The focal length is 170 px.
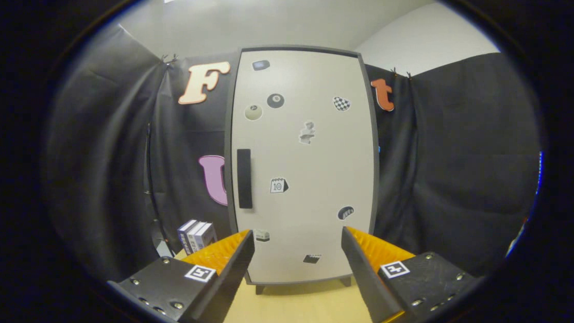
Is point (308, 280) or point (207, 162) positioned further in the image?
point (207, 162)

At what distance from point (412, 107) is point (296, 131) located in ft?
3.918

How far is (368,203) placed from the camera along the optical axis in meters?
0.396

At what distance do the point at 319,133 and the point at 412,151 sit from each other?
102.7cm

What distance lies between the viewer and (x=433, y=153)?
0.850 meters

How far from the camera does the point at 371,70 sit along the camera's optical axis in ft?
3.114

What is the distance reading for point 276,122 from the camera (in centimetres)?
37.9

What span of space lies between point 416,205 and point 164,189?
5.446 feet

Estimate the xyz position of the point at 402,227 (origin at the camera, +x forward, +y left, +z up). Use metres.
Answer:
(0.997, -0.890, -0.596)

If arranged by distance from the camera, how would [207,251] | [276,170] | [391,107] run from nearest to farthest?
[207,251], [276,170], [391,107]

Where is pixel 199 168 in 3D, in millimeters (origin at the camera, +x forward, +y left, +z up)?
(794, 453, -37)

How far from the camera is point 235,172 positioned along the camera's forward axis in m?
0.369

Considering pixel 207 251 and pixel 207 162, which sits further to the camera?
pixel 207 162

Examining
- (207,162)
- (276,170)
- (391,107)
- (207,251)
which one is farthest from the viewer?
(391,107)

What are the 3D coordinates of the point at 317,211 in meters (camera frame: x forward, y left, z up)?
(0.390, -0.072, -0.140)

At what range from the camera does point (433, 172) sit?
0.842 meters

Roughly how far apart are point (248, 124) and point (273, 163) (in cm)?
11.7

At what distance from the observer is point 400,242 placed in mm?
995

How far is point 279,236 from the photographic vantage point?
1.281ft

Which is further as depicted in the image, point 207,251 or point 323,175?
point 323,175

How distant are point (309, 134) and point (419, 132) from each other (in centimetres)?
112.3

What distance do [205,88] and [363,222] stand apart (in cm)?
101.7

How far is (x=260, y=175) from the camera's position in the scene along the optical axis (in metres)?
0.379
